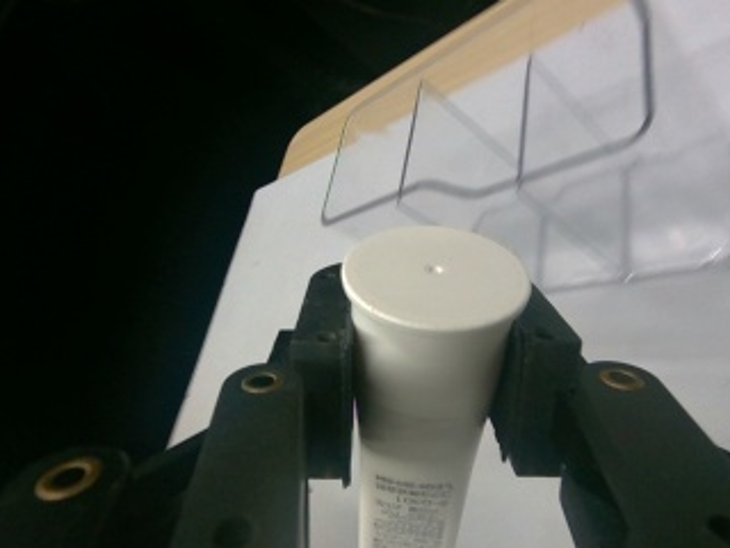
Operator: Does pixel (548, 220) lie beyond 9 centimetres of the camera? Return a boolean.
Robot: True
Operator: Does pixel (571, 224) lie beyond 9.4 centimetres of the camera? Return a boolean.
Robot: True
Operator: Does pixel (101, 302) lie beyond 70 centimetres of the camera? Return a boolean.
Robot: True
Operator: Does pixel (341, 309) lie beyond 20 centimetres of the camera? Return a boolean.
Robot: False
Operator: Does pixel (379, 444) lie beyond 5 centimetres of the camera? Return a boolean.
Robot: True
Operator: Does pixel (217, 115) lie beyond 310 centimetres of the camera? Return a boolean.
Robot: False
